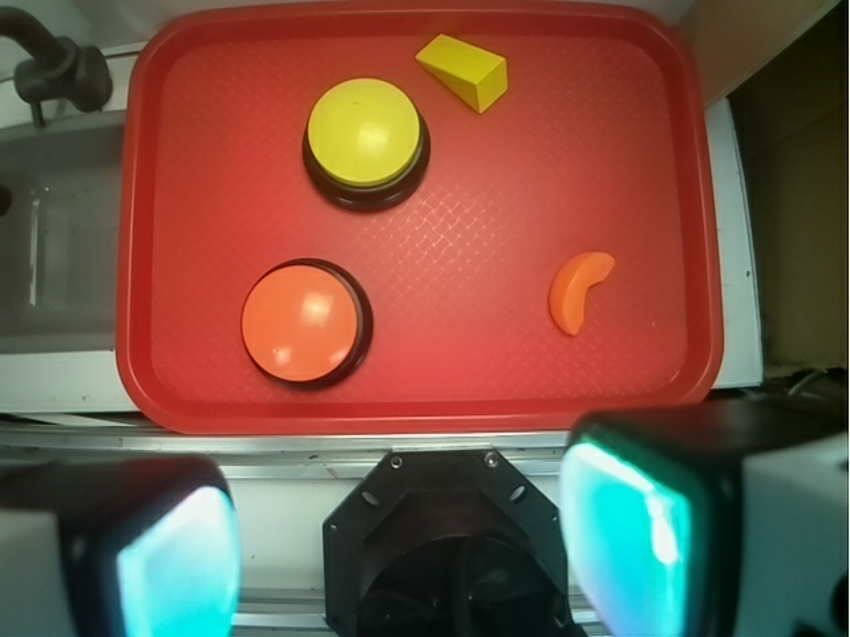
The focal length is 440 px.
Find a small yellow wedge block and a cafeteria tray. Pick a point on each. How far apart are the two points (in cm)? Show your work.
Small yellow wedge block: pixel (462, 69), depth ≈ 29.3 cm
Cafeteria tray: pixel (148, 212), depth ≈ 30.2 cm
Offset in the image plane ≈ 24.1 cm
Depth offset = 30.2 - 29.3 = 0.9 cm
Straight-line distance = sqrt(offset in the image plane^2 + depth offset^2) = sqrt(24.1^2 + 0.9^2) = 24.1 cm
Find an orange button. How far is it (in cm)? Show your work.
Position in the image: (302, 321)
Edge pixels: (242, 321), (369, 321)
Apparent size = 369 - 242 = 127 px
True size ≈ 7.8 cm
Depth = focal length * true size / apparent size = 440 * 7.8 / 127 = 27.0 cm
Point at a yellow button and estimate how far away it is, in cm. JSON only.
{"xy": [365, 134], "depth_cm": 27.1}
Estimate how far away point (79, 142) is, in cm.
31.4
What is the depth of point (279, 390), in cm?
29.6
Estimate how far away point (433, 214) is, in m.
0.304
